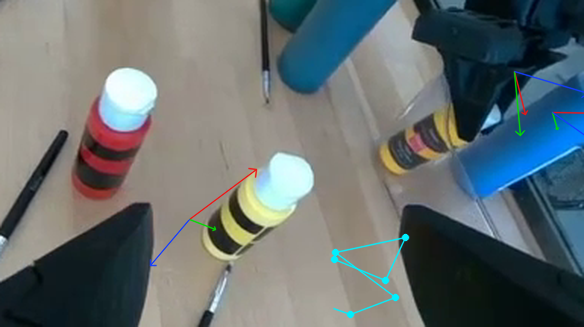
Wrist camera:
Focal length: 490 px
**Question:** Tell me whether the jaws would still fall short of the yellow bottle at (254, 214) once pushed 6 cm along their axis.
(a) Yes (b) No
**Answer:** (a)

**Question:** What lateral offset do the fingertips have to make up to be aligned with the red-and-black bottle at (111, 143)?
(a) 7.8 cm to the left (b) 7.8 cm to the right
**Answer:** (a)

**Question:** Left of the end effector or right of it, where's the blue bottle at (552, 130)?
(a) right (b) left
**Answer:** (a)

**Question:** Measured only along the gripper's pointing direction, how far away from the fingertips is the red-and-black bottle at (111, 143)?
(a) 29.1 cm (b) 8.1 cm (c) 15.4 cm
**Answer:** (c)

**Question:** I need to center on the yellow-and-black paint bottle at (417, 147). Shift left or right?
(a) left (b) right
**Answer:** (b)

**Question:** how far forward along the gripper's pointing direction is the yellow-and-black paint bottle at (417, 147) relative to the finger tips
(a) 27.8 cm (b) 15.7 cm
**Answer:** (a)

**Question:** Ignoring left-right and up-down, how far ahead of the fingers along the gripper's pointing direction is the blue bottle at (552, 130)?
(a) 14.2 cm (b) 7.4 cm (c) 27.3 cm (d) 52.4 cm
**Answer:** (c)

